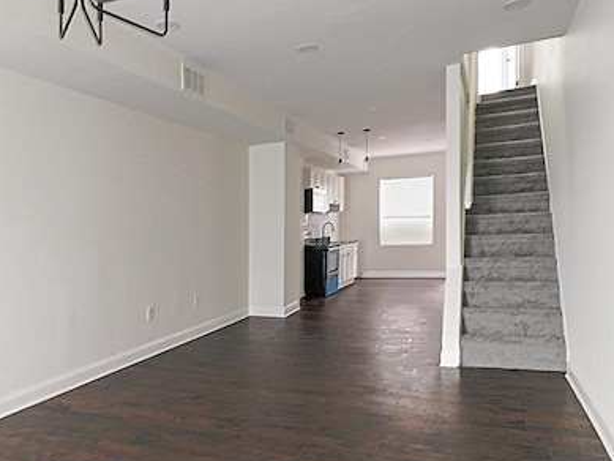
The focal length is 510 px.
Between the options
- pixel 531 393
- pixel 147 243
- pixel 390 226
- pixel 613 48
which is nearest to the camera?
pixel 613 48

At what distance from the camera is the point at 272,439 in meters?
2.89

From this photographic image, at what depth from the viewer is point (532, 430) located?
3.14 metres

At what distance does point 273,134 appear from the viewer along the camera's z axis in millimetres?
6178

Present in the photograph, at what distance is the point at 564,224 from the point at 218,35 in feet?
10.3

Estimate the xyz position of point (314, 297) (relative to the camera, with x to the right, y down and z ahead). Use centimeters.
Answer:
(10, 110, 843)

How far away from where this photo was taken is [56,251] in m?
3.62

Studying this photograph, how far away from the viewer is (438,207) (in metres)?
11.0

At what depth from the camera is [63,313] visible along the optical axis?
3.68m

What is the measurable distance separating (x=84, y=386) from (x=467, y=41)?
13.1ft

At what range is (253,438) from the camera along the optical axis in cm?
291

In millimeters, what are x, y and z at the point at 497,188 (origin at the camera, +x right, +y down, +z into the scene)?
(2093, -464, 5967)

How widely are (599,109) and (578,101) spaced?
0.71m

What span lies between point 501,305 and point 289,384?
2147mm

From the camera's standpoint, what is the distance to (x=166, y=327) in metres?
4.95

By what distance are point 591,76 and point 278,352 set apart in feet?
10.8

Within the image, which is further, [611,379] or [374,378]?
[374,378]

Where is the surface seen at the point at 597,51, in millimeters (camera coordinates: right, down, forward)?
(1627, -1015, 3115)

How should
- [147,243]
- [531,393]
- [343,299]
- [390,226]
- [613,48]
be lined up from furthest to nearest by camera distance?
1. [390,226]
2. [343,299]
3. [147,243]
4. [531,393]
5. [613,48]

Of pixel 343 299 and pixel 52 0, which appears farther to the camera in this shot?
pixel 343 299

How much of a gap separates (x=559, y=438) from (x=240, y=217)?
444 centimetres

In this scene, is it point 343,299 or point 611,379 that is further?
point 343,299

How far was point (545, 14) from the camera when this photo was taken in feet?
12.4
